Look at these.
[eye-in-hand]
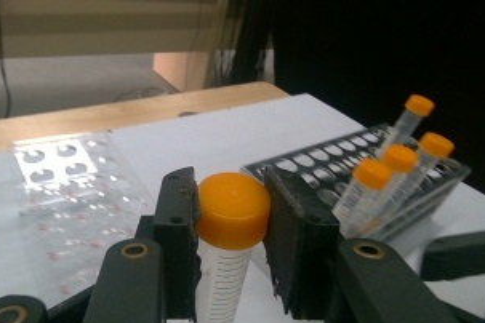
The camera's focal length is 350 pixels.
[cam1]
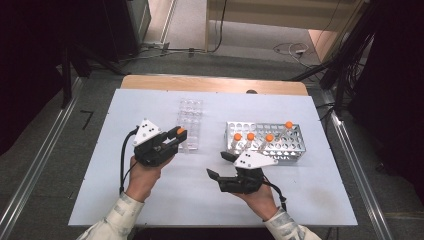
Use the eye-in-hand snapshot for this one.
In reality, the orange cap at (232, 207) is 1.9 centimetres wide.
